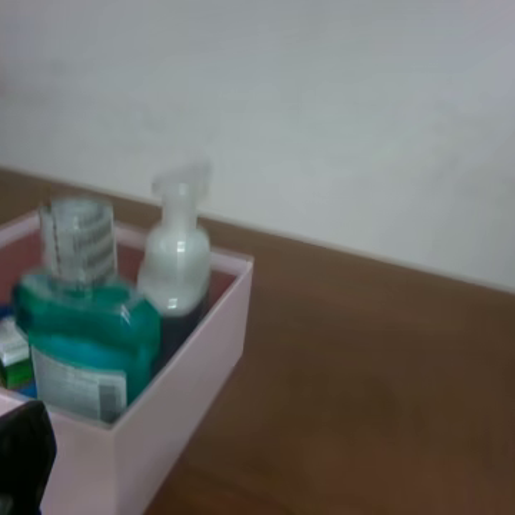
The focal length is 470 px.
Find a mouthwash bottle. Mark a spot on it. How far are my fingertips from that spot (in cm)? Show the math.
Where the fingertips would meet: pixel (275, 426), depth ≈ 9.5 cm
Mouthwash bottle: pixel (87, 321), depth ≈ 21.7 cm
Forward = object depth - fingertip depth = 21.7 - 9.5 = 12.2 cm
Right of the fingertips ≈ -8.8 cm
Down from the fingertips ≈ -0.4 cm
Distance = √(forward² + right² + down²) = √(12.2² + (-8.8)² + (-0.4)²) = 15.0 cm
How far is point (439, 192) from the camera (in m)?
0.574
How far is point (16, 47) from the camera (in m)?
0.665
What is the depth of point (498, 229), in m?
0.572
